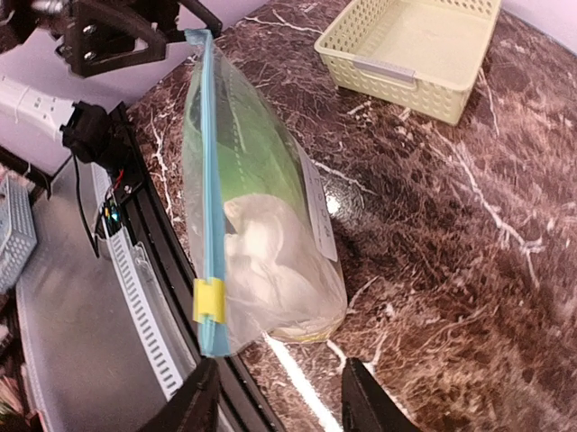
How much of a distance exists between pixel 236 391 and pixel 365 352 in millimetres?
154

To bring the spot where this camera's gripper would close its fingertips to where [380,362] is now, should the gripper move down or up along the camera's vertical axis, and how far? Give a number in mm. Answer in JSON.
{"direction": "down", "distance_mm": 98}

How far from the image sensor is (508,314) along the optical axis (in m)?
0.250

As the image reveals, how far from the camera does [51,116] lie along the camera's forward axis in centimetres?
38.7

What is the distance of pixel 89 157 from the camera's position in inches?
17.81

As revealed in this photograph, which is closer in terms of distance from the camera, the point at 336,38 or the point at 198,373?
the point at 198,373

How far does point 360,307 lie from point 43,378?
2.009 ft

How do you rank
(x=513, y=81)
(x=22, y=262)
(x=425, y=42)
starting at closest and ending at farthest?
(x=513, y=81)
(x=425, y=42)
(x=22, y=262)

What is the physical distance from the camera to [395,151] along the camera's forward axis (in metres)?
0.362

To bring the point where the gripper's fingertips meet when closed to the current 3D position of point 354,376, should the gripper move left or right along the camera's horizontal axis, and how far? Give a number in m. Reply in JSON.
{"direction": "right", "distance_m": 0.021}

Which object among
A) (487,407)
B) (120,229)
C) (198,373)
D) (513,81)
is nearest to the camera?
(198,373)

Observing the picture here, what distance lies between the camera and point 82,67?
0.564 feet

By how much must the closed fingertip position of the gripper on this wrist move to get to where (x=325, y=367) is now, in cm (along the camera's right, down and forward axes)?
(4.8, 10.8, 20.4)

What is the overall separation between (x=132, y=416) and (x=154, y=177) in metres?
0.385

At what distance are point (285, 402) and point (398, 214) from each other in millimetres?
245

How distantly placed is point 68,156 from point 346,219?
708 millimetres

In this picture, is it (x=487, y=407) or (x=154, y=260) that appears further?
(x=154, y=260)

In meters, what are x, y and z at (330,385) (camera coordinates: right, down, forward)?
(0.053, 0.178, 0.289)

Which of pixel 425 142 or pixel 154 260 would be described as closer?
pixel 425 142

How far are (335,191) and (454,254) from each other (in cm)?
15.9

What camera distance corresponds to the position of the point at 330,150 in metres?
0.395

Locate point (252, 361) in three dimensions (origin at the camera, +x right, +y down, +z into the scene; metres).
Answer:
(-0.031, 0.166, 0.327)

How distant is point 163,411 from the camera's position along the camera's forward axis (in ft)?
0.202

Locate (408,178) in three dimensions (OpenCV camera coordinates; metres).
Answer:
(0.153, -0.045, 0.343)

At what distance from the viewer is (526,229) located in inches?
10.62

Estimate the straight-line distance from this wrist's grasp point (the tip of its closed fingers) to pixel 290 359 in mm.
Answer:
244

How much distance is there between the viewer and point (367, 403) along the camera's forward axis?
6.5 centimetres
